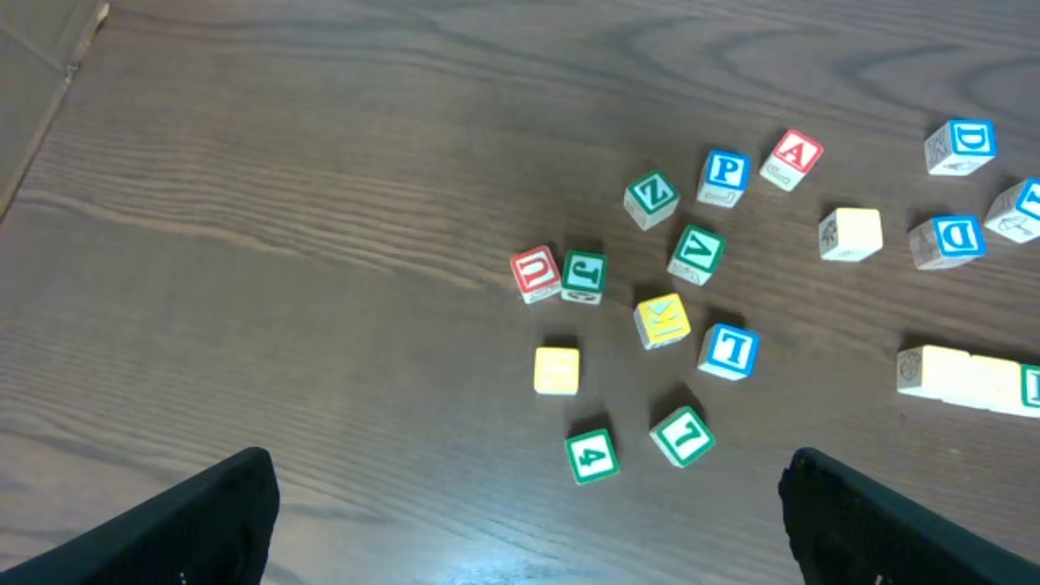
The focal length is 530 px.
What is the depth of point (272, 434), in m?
0.406
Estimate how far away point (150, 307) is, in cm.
44.4
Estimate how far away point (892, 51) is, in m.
0.448
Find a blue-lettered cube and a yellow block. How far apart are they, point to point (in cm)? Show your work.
Blue-lettered cube: at (727, 164), depth ~ 40.0 cm
Yellow block: at (558, 359), depth ~ 37.2 cm
Difference in the image plane ~ 19.4 cm
Depth difference = 40.0 - 37.2 = 2.8 cm
Total distance = sqrt(difference in the image plane**2 + depth difference**2) = sqrt(19.4**2 + 2.8**2) = 19.6 cm
